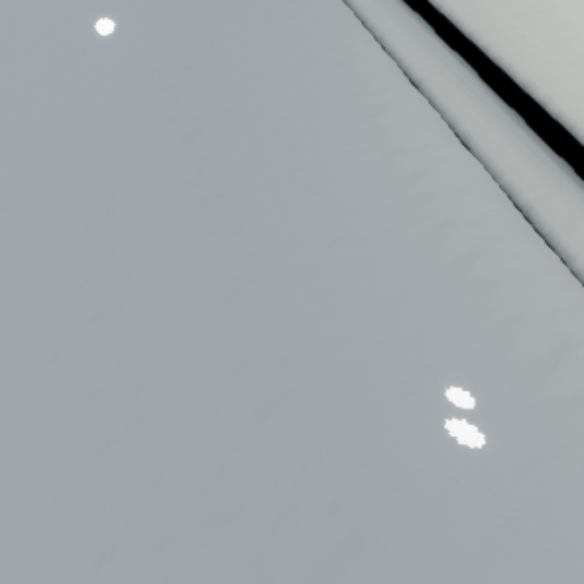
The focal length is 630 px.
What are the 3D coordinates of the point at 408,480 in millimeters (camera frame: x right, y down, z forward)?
(406, 688, 2666)

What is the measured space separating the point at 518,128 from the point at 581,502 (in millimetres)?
2230

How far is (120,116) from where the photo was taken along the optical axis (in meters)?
3.99

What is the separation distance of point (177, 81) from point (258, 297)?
6.64 feet

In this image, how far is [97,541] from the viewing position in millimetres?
2364

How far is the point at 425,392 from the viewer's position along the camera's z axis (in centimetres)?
291

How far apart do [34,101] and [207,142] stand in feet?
4.37

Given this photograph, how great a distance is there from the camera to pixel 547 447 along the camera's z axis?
281 centimetres

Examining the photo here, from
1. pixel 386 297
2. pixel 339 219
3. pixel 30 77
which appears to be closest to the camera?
pixel 386 297

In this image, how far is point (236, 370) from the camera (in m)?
2.86

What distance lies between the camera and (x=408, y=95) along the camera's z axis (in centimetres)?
433

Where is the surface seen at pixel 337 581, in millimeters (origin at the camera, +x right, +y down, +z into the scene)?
(122, 963, 2407)

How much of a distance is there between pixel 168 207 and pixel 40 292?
0.88m

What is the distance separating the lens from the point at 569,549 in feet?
8.47

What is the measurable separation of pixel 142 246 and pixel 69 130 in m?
1.21

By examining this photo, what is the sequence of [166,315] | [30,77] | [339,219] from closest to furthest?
1. [166,315]
2. [339,219]
3. [30,77]

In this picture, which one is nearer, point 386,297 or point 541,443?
point 541,443

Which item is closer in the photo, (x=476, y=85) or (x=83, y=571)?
(x=83, y=571)

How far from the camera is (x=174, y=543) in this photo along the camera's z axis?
2.40m

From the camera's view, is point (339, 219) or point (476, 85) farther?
point (476, 85)

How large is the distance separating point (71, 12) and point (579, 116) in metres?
3.87

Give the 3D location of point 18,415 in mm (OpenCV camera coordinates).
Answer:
(-1164, 521, 2608)

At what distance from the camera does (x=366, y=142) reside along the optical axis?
157 inches
